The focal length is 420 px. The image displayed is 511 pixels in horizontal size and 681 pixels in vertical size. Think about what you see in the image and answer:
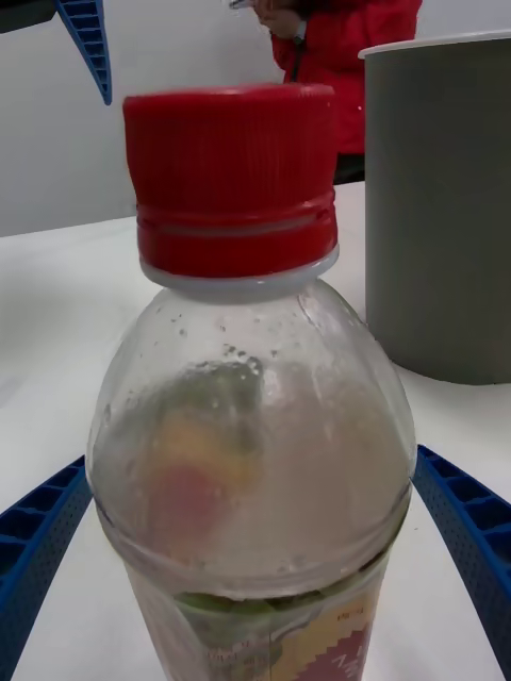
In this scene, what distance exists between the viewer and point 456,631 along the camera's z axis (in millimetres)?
179

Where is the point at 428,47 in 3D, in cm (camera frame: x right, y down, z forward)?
(9.6, -16.1, 22.4)

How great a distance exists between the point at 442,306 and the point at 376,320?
6.7 centimetres

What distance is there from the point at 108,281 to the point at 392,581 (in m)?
0.462

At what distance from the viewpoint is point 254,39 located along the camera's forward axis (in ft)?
3.120

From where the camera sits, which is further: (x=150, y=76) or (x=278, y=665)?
(x=150, y=76)

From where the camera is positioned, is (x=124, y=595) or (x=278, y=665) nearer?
(x=278, y=665)

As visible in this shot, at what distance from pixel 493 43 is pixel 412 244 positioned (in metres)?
0.117

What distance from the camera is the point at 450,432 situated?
0.929 feet

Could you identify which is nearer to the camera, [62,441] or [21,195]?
[62,441]

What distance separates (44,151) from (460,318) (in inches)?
38.64

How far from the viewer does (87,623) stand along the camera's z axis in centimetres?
18.3

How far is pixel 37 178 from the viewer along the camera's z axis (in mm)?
959

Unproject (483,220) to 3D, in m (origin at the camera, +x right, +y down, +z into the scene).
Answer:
(0.144, -0.076, 0.256)

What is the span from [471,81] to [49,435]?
1.096ft

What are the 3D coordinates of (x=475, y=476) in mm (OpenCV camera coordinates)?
(136, 80, 251)

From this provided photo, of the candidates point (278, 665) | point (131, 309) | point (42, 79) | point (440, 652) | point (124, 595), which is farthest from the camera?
point (42, 79)

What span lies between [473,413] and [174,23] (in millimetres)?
1011

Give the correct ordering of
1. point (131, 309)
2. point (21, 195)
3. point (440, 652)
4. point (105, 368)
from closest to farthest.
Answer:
point (440, 652) < point (105, 368) < point (131, 309) < point (21, 195)

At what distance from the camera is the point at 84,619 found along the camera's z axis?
0.602 feet

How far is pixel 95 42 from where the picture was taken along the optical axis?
29.1cm

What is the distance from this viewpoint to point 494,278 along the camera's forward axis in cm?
27.5

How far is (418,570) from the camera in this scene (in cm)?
20.2
